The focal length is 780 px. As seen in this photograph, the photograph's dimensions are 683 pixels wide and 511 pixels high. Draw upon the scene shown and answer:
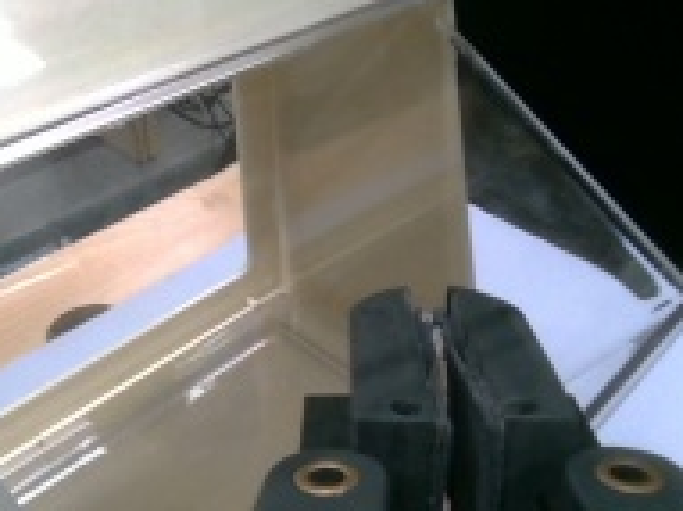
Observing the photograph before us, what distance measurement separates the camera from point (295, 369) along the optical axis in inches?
10.29

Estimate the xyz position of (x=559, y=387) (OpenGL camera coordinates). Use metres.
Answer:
(0.024, -0.014, -0.084)

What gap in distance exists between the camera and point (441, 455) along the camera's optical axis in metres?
0.079

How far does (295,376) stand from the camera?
0.854 feet

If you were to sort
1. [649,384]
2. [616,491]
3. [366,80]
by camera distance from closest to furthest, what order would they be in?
[616,491], [366,80], [649,384]

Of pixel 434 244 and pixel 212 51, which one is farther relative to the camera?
pixel 434 244

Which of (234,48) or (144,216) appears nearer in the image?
(234,48)

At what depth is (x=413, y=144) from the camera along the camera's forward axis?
0.204 metres

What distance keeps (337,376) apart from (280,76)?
10.1 centimetres

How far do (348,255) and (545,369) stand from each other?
0.157 m

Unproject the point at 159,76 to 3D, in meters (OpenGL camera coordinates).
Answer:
(-0.031, 0.030, -0.133)

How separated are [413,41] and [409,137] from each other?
0.025 m

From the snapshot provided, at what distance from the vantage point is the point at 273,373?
25.9 centimetres

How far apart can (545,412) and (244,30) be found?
99 millimetres

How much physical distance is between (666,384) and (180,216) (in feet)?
1.136

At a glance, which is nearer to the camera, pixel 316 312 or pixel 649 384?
pixel 316 312

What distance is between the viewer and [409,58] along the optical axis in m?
0.192

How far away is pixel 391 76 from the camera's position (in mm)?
199

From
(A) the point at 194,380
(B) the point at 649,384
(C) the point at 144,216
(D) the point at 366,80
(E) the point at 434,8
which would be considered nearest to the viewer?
(E) the point at 434,8

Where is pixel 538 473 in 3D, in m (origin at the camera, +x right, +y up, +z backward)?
(0.020, -0.022, -0.077)

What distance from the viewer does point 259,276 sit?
268 mm

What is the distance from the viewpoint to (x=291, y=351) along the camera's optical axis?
10.41 inches

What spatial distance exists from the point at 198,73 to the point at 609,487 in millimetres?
99
